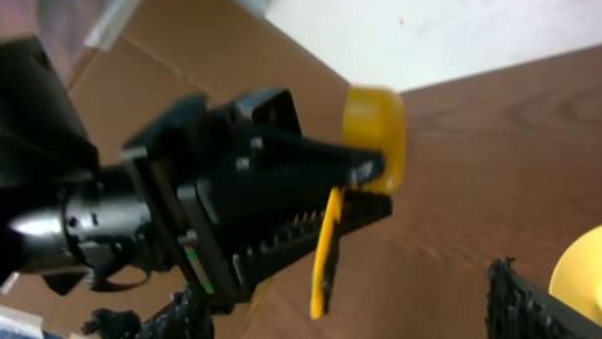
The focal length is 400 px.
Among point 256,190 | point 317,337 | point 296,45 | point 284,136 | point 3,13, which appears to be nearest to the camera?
point 256,190

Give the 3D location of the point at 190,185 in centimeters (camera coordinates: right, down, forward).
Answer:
(-4.5, 0.6, 17.3)

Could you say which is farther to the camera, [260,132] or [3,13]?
[3,13]

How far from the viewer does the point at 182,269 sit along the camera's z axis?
19.5cm

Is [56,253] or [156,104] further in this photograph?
[156,104]

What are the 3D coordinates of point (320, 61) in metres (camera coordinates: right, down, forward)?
(0.052, -0.279, 1.044)

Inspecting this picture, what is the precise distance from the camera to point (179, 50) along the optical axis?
3.081 ft

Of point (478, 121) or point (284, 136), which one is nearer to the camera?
point (284, 136)

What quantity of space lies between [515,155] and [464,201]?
98mm

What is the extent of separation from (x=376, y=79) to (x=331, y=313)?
55.2 cm

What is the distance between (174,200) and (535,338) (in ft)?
0.483

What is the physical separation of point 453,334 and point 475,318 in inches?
1.43

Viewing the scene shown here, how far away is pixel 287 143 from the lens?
20.1 cm

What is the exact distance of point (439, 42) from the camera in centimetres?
70.5

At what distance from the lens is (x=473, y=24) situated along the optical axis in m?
0.616

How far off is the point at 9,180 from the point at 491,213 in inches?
20.25

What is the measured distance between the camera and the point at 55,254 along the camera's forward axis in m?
0.212

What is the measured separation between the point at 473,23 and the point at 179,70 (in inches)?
25.02

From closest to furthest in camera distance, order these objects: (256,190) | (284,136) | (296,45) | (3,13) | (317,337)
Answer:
(256,190) → (284,136) → (317,337) → (3,13) → (296,45)

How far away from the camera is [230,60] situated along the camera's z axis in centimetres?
97.3

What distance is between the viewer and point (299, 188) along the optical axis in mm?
174

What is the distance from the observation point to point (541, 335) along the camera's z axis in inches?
2.63

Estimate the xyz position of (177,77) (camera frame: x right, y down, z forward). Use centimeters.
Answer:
(-27.8, -20.7, 93.8)
